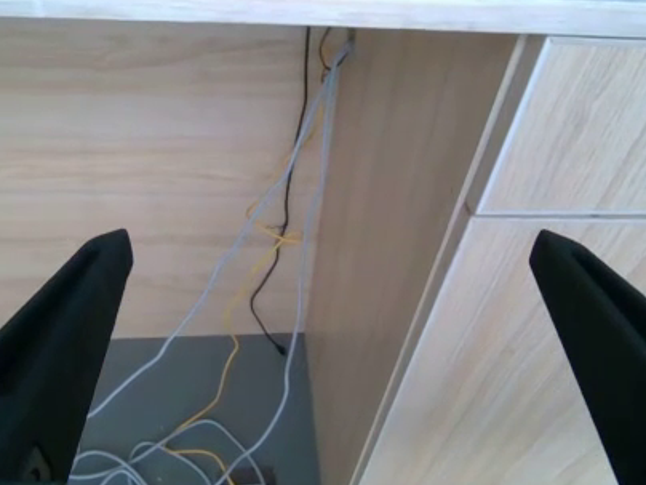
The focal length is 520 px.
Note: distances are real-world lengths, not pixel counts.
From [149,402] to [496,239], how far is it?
92.6 cm

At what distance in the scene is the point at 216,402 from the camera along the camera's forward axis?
110.8 centimetres

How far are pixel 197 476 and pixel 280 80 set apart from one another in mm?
739

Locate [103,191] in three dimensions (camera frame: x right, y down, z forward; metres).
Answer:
(-0.382, -0.086, 0.927)

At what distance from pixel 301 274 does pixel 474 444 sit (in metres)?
0.547

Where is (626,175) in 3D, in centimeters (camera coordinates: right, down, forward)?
(19.4, -4.2, 35.9)

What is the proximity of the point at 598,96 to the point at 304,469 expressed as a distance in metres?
0.917

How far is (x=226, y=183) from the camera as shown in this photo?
37.02 inches

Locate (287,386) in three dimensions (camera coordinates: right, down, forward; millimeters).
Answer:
(-78, 315, 1147)

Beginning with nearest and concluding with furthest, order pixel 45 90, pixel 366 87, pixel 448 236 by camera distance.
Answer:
1. pixel 448 236
2. pixel 366 87
3. pixel 45 90

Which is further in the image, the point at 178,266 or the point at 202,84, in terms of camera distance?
the point at 178,266

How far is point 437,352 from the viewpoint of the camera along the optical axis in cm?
49.0

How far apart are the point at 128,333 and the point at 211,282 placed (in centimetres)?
26.3

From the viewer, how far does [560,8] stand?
27.4 cm

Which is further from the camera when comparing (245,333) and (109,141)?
(245,333)

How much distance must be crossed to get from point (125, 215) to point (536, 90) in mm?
814

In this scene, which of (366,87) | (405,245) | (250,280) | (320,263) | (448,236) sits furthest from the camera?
(250,280)

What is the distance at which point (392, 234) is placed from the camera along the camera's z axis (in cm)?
55.2

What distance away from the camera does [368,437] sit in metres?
0.650

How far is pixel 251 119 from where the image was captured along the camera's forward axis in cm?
86.1

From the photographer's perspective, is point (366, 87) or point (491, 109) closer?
point (491, 109)

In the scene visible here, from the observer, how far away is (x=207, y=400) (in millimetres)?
1112

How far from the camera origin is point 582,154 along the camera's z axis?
0.343 meters
